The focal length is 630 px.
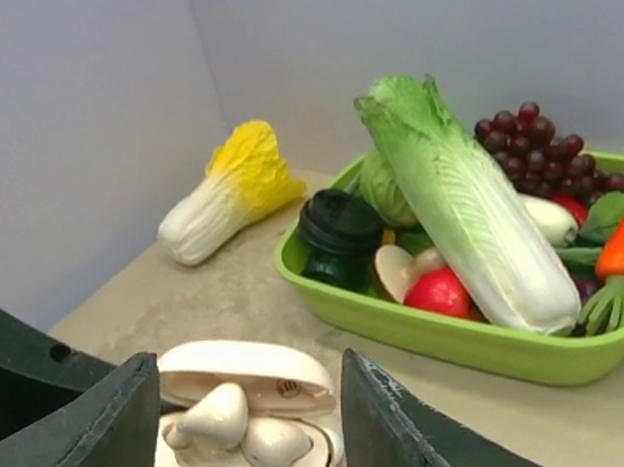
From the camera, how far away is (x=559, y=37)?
64.1 cm

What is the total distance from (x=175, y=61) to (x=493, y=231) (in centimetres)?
56.1

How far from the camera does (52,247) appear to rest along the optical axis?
794mm

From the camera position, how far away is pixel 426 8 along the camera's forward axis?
70.3 centimetres

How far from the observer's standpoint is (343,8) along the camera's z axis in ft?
2.502

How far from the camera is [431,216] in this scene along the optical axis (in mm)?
568

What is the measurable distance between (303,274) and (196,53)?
43.9 cm

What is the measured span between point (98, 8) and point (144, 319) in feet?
1.289

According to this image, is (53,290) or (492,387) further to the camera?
(53,290)

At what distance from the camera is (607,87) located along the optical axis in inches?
25.29

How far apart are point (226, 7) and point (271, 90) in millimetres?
124

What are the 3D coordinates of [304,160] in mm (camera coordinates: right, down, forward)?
(-12, -106, 945)

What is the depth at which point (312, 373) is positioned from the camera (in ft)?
0.538

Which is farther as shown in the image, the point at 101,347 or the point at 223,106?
the point at 223,106

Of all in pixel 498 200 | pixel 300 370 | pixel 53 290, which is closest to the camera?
pixel 300 370

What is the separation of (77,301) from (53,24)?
0.355 metres

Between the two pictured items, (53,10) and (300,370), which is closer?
(300,370)

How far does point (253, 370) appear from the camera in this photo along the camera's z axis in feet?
0.532

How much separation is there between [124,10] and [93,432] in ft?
2.702

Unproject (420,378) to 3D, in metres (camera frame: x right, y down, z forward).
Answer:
(0.099, 0.134, 0.585)

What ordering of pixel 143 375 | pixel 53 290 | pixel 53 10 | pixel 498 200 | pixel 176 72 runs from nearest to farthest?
pixel 143 375
pixel 498 200
pixel 53 10
pixel 53 290
pixel 176 72

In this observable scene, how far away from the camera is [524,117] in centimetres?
66.7

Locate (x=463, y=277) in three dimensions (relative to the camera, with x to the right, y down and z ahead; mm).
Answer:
(127, 38, 545)
